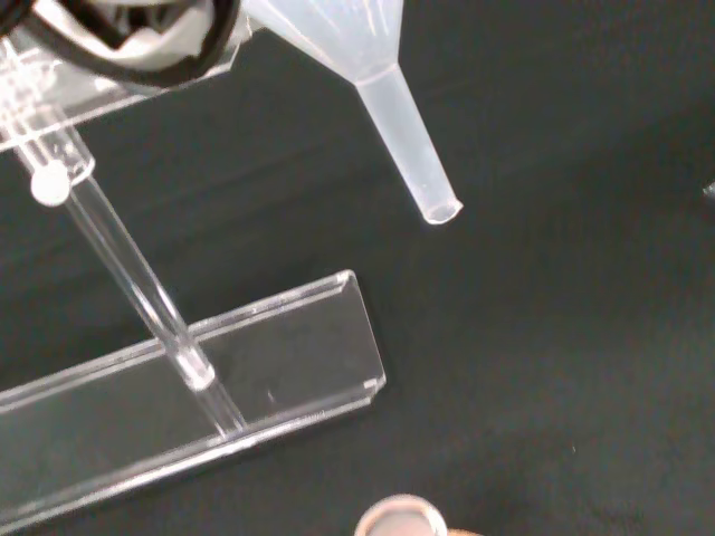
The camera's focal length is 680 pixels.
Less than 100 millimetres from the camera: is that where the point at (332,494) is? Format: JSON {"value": false}
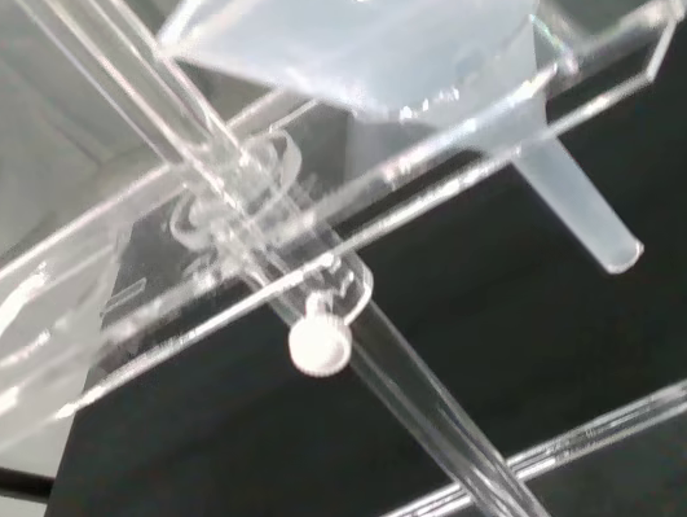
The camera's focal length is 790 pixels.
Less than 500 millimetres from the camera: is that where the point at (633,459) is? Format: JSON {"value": true}
